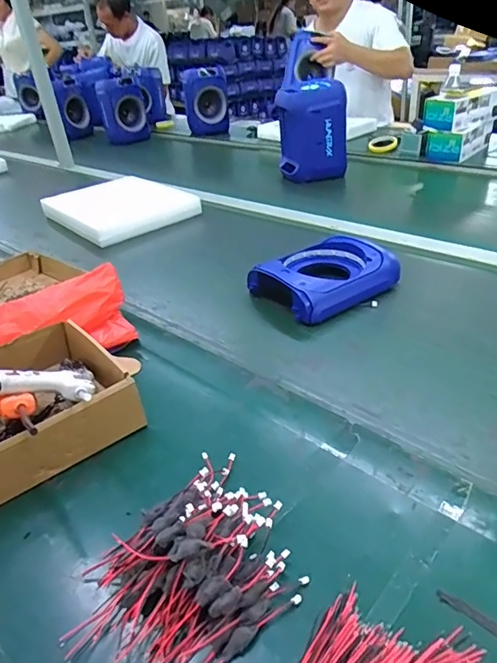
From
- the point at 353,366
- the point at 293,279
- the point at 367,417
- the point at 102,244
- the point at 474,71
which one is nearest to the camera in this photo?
the point at 367,417

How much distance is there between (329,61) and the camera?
1475 millimetres

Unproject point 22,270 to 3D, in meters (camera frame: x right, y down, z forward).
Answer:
(-0.423, -0.114, 0.907)

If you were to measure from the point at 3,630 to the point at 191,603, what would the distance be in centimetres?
15.2

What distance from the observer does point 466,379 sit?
619mm

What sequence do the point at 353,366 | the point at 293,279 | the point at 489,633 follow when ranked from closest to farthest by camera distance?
the point at 489,633
the point at 353,366
the point at 293,279

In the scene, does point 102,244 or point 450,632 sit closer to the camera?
point 450,632

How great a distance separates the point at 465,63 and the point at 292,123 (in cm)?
159.9

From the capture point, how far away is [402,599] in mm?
387

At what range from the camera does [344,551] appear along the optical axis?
1.388 feet

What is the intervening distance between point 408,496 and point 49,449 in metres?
0.36

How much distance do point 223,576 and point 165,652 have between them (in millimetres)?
66

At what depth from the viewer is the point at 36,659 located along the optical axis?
36.2cm

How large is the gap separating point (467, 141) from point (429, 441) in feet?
3.41

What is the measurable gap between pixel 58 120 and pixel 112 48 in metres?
0.86

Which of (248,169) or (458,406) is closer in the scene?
(458,406)

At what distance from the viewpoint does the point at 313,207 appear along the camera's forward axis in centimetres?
137.4

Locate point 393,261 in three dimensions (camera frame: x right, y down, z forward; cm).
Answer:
(24.3, -11.7, 81.2)

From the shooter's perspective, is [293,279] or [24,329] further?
[293,279]

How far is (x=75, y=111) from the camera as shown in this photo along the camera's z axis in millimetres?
1746

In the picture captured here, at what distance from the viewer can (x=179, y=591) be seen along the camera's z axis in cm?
37.5

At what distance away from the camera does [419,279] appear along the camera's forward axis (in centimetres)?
84.2

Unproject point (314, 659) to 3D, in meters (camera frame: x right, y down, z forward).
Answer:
(0.047, 0.237, 0.348)
